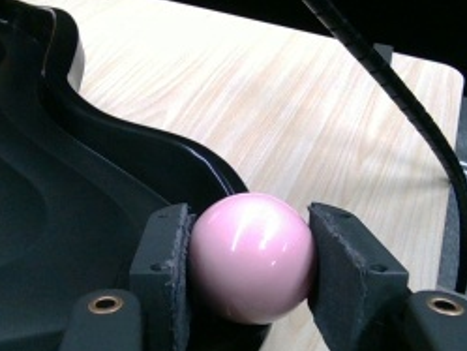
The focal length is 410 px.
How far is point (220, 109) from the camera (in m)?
0.36
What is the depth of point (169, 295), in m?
0.07
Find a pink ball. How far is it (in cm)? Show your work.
Position in the image: (250, 244)
Edge pixels: (252, 194), (252, 321)
Size in the image = 321 - 194 = 127 px
Actual size ≈ 2.9 cm
Distance = focal length * actual size / size in the image = 410 * 2.9 / 127 = 9.4 cm
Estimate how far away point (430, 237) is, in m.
0.27
